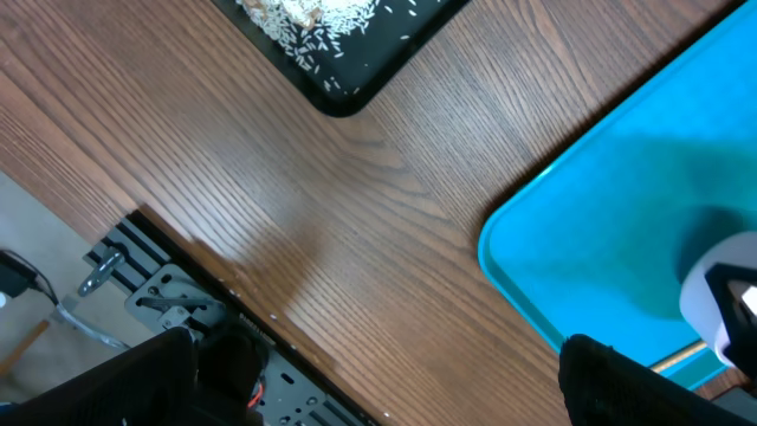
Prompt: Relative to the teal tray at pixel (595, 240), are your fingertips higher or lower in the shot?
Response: lower

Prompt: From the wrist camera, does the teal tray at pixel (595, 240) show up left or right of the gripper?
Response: right

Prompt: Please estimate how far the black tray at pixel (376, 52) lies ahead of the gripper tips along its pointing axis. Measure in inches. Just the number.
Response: 10.1

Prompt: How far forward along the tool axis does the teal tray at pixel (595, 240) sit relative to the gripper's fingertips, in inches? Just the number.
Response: 9.6

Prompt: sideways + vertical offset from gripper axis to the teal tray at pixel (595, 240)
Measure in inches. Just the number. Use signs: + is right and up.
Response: (8.0, -4.3)

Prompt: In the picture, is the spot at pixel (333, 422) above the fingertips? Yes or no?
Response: no

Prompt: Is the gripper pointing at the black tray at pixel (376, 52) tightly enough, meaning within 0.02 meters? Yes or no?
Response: no

